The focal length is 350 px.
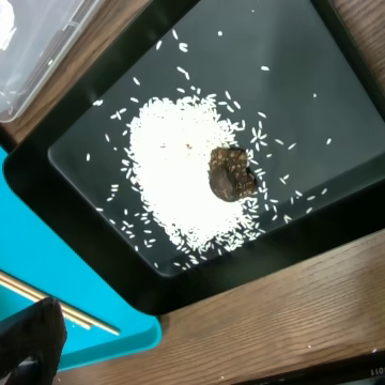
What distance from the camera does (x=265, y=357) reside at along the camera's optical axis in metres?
0.377

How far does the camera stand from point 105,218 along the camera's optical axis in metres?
0.341

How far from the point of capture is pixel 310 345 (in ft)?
1.130

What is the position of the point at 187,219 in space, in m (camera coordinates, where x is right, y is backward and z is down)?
(-0.003, -0.308, 0.024)

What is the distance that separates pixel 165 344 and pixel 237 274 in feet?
0.634

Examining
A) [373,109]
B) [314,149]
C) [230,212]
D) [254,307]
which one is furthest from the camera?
[254,307]

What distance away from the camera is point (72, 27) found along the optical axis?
0.245 m

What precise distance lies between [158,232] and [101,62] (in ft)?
0.521

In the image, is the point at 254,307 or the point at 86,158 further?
the point at 254,307

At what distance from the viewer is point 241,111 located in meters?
0.241

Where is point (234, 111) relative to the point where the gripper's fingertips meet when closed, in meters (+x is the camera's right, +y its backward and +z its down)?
(0.021, -0.148, -0.091)

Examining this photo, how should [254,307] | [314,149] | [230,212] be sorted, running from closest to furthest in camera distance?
[314,149] → [230,212] → [254,307]

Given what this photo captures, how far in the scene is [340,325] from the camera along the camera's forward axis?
1.037 ft

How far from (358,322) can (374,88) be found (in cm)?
21.9

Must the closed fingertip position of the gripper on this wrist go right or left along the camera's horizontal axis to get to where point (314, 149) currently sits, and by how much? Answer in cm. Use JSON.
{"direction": "right", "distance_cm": 7.6}

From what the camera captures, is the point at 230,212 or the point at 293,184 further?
the point at 230,212

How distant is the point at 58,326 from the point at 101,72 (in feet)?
0.633

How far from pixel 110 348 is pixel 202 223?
0.249 m

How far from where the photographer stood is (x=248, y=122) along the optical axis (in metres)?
0.242

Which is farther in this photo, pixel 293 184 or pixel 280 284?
pixel 280 284

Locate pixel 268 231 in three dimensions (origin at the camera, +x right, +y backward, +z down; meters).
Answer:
(0.064, -0.286, 0.033)

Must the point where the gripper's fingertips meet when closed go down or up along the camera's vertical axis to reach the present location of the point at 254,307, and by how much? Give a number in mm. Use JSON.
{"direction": "down", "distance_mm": 80}

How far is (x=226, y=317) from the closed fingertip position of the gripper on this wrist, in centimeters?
28.8

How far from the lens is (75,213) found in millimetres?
329

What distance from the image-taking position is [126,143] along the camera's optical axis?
0.942 feet

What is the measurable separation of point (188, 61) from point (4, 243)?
315 mm

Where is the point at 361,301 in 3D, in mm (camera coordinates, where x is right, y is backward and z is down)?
(151, -294, 97)
